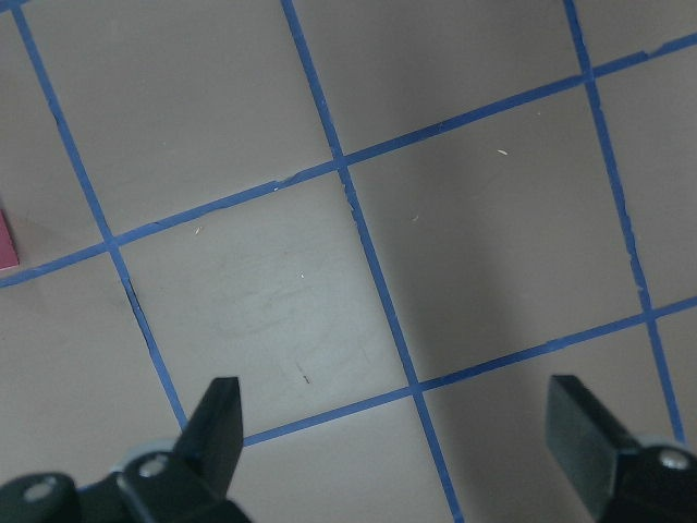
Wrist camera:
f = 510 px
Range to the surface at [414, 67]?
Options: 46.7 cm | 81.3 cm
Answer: 46.7 cm
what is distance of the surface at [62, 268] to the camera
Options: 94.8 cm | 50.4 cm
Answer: 50.4 cm
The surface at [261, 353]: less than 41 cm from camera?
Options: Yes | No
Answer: No
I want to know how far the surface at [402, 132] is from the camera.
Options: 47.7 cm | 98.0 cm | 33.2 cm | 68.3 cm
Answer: 47.7 cm
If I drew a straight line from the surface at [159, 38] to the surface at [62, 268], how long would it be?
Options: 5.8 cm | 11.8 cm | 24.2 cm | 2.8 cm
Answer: 24.2 cm
